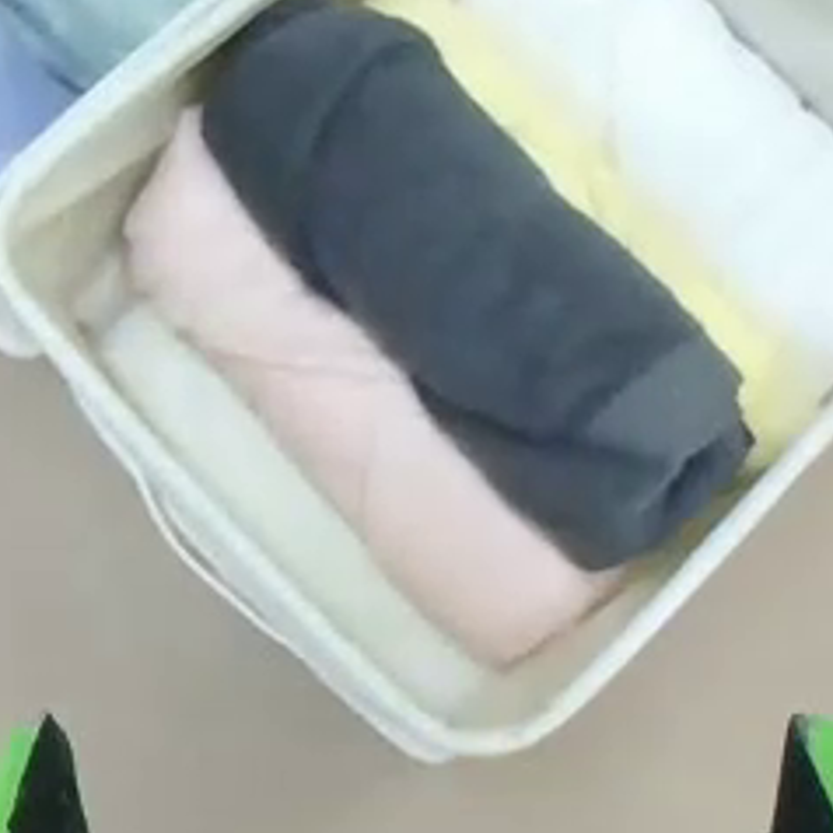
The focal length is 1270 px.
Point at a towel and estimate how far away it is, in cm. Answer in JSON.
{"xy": [554, 358], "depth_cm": 35.9}
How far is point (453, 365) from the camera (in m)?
0.37
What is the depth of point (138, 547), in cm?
47.2
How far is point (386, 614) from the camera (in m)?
0.46
